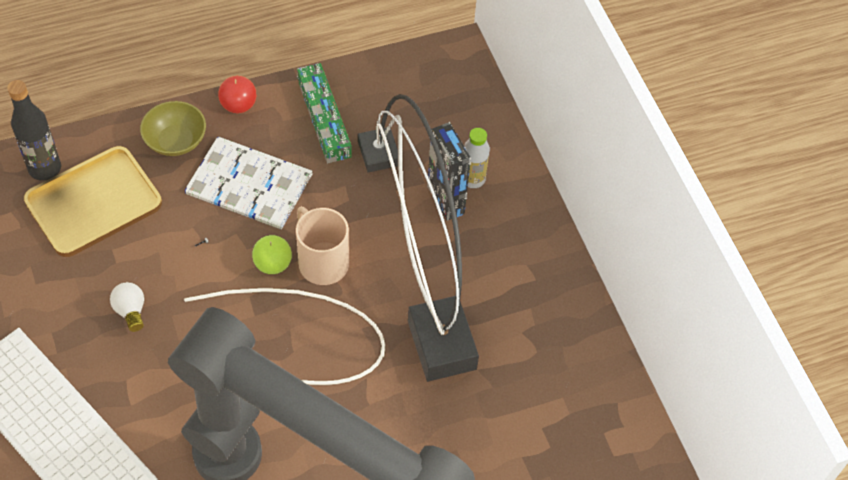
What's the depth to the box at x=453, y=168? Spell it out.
Seven feet.
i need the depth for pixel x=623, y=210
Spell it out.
Seven feet.
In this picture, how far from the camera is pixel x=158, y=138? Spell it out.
Eight feet.
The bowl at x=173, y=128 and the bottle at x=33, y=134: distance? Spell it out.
One foot.
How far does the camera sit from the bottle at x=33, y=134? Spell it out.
Eight feet.
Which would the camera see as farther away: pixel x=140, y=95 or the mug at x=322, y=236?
Pixel x=140, y=95.
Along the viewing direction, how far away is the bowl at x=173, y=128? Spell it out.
Eight feet.
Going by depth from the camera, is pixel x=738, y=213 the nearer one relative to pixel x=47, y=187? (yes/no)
No.
